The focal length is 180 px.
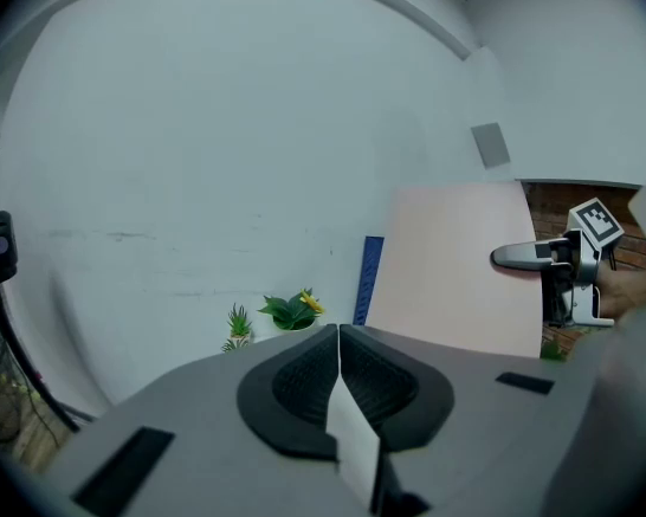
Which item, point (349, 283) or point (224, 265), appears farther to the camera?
point (349, 283)

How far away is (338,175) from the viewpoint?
0.451 m

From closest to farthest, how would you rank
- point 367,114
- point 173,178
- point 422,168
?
1. point 173,178
2. point 367,114
3. point 422,168

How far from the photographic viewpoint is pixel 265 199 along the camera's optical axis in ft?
1.354

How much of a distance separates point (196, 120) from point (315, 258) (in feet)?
1.557

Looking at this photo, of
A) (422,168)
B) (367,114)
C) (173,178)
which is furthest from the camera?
(422,168)

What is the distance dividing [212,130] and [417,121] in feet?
2.129

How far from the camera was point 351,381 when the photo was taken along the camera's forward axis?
0.099 metres

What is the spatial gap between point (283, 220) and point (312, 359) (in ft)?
1.294

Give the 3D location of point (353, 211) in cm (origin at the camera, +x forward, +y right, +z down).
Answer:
(48.8, 8.5, -13.4)

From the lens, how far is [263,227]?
0.427 meters

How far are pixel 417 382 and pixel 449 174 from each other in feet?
2.616

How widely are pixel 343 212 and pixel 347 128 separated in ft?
0.801

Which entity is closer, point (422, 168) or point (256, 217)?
point (256, 217)

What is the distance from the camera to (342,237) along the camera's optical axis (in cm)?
49.7

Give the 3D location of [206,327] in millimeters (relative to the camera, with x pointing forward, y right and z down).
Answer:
(442, -321, 195)

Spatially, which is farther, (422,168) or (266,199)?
(422,168)

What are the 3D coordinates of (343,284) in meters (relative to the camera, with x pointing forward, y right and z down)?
(0.537, 0.062, 0.079)

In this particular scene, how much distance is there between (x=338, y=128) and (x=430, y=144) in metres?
0.371

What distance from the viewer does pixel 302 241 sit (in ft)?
1.529

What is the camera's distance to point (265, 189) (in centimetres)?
40.7

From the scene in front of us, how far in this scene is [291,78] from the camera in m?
0.340

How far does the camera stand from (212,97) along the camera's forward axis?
30.2 cm
